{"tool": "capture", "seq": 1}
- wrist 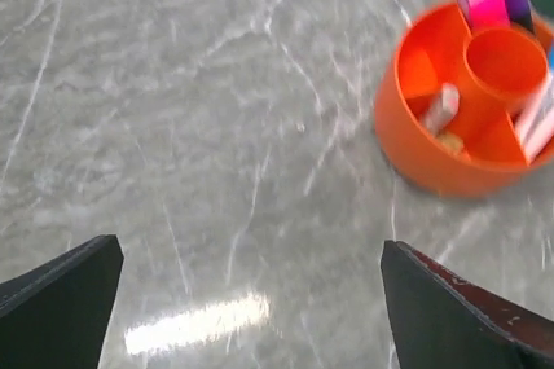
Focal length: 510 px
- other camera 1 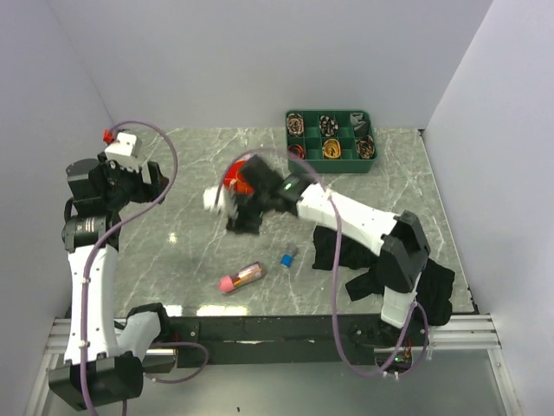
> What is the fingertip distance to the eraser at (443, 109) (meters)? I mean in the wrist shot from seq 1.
0.268
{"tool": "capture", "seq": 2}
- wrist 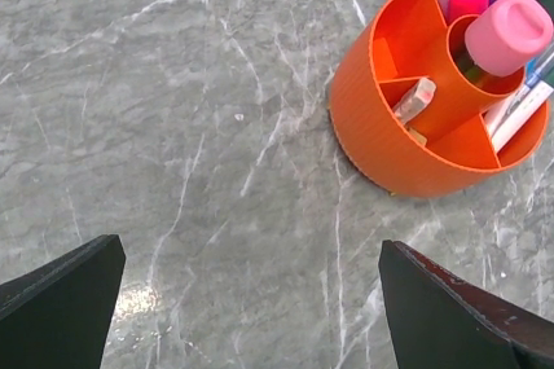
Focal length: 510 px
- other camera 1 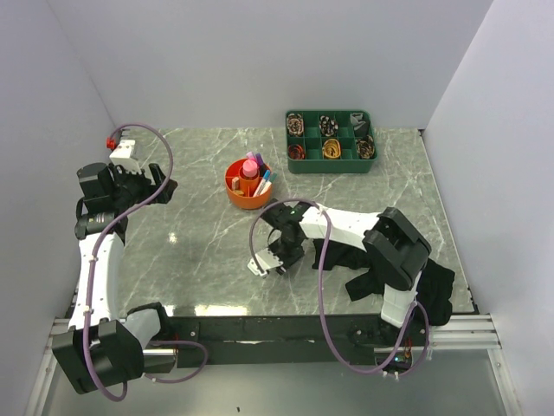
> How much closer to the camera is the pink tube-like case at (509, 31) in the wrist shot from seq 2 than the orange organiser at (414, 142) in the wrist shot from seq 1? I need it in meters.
0.080
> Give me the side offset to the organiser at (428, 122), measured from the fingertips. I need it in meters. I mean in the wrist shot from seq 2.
0.116 right
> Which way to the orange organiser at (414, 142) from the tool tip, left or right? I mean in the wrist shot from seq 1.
right
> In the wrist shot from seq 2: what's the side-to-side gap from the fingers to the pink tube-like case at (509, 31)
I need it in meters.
0.147 right
